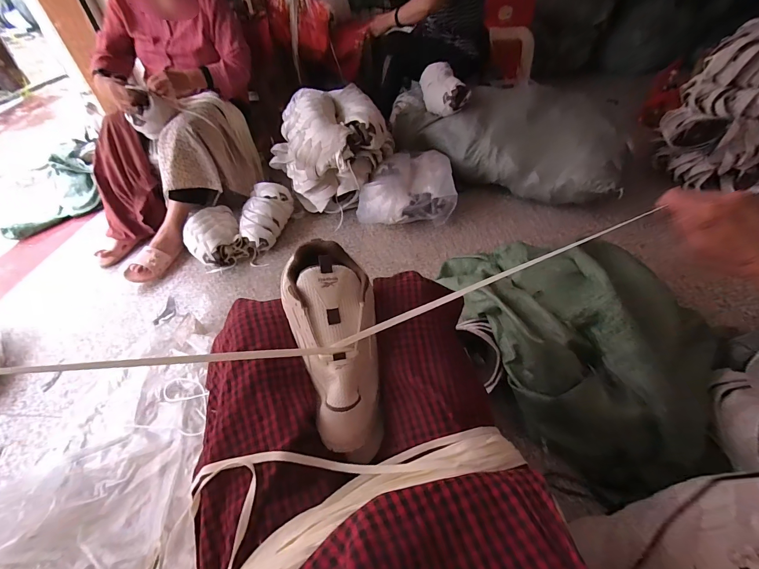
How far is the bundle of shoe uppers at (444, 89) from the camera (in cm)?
142.0
